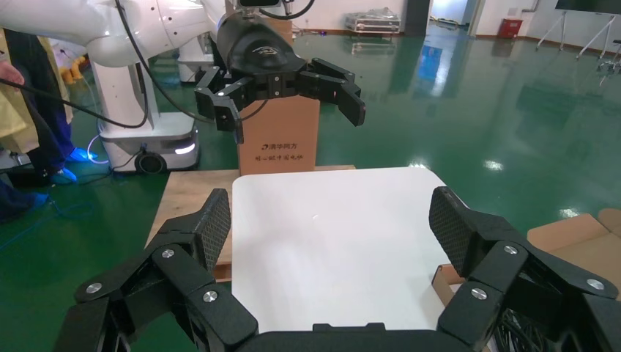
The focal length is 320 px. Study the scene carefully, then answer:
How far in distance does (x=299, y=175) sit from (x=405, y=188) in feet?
0.96

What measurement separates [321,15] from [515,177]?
12.337ft

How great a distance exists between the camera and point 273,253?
25.84 inches

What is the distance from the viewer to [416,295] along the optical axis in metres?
0.58

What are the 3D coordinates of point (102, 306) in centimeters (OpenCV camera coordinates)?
(-5.4, 3.2, 8.1)

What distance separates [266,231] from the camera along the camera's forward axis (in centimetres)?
71.1

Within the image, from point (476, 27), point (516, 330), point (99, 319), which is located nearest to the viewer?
point (99, 319)

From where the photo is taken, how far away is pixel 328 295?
579mm

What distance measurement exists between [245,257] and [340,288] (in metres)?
0.20

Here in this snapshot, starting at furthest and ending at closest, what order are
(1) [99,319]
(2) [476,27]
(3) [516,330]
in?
(2) [476,27] → (3) [516,330] → (1) [99,319]

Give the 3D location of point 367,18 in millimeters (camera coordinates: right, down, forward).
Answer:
(798, -2317, 4579)

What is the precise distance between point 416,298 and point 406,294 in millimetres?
17

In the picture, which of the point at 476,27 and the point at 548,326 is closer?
the point at 548,326

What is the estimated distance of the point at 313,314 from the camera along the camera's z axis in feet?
1.79

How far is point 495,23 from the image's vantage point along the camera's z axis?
5461 millimetres

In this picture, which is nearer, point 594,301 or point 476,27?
point 594,301

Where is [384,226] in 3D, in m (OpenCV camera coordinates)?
(0.166, 0.108, 0.734)

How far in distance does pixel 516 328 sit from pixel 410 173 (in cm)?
49.6

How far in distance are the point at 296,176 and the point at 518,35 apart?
21.098ft

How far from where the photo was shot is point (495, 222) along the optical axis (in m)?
0.12

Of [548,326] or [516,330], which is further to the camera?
[516,330]

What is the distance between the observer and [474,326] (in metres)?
0.07

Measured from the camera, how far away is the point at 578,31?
4.90 metres
